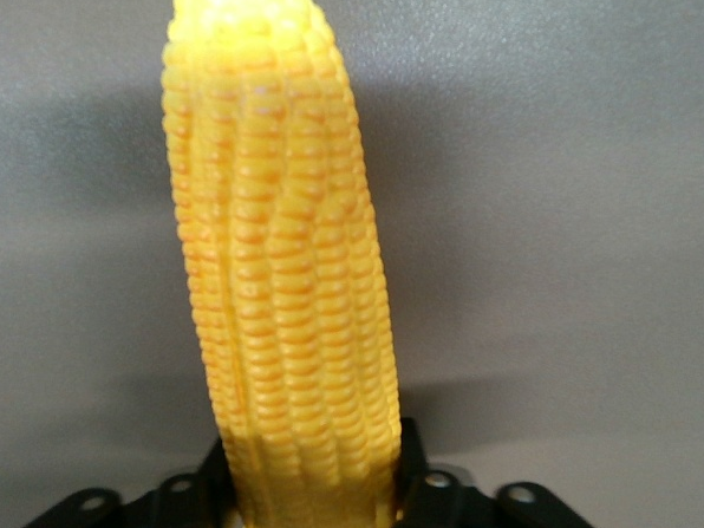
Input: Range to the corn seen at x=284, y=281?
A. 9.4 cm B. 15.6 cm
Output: A
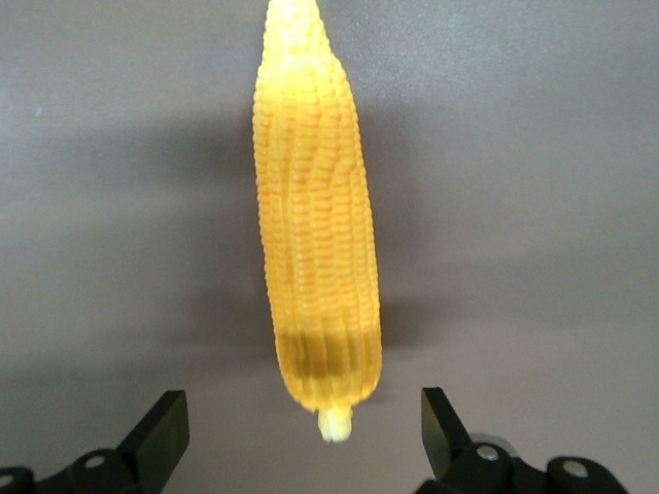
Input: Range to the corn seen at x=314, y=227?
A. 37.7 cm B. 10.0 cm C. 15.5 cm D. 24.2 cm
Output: C
